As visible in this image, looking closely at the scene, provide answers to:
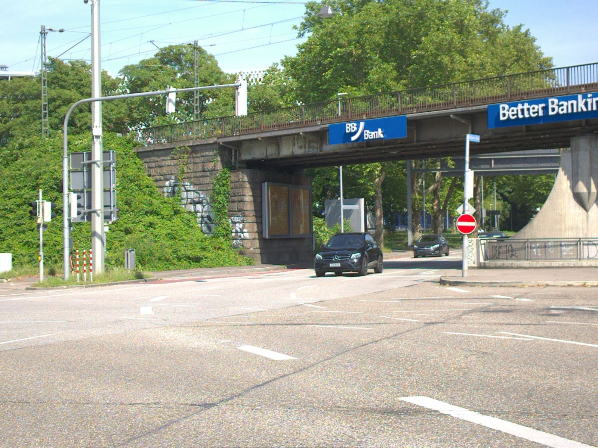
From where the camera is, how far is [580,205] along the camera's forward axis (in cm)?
4691

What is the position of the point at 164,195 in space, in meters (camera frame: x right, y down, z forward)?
(-6.99, -1.50, 66.62)

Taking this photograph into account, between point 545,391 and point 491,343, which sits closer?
point 545,391

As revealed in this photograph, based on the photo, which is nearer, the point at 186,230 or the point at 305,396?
the point at 305,396

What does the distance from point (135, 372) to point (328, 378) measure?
1940 millimetres

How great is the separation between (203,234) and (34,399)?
53.4 m

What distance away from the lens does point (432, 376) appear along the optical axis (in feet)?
36.2

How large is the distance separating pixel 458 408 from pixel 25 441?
307cm

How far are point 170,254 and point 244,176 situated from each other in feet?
21.6

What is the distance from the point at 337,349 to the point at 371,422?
4733mm

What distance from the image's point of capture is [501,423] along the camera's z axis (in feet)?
28.1

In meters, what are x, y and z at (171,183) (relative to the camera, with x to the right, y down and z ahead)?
(-6.78, -2.16, 68.14)

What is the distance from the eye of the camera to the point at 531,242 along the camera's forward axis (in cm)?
4404

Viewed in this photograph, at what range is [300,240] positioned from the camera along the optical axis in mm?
68627

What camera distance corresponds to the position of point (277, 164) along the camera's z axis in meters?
68.2

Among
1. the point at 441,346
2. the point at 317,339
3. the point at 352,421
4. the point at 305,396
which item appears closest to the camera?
the point at 352,421

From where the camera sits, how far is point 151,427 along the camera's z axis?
8662 mm

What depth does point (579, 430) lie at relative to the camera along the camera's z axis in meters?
8.33

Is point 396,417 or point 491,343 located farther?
point 491,343

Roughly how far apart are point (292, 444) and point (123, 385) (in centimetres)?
316

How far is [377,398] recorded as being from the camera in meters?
9.85

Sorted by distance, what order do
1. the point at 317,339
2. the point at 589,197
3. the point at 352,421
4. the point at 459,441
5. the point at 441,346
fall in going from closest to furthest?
1. the point at 459,441
2. the point at 352,421
3. the point at 441,346
4. the point at 317,339
5. the point at 589,197

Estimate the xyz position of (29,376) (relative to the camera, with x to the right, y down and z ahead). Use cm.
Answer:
(-246, 139, 1166)
